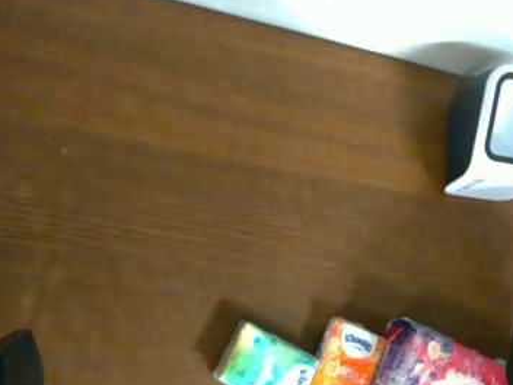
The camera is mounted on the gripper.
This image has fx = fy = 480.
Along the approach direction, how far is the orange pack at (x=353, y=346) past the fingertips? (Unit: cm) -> 24.6
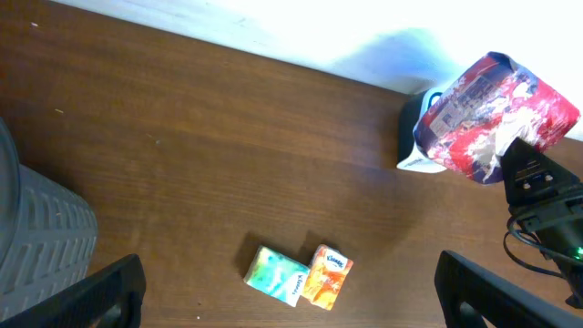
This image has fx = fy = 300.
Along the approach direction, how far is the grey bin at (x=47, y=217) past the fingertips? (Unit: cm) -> 11.0
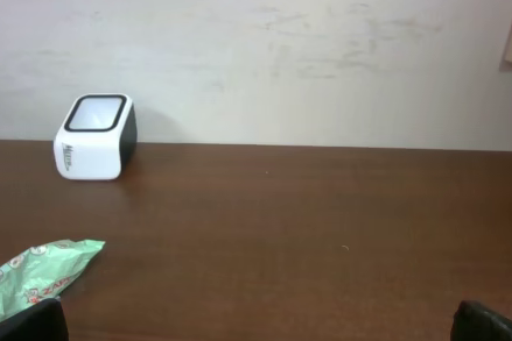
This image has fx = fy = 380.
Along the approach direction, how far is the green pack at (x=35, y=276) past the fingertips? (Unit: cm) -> 18.8
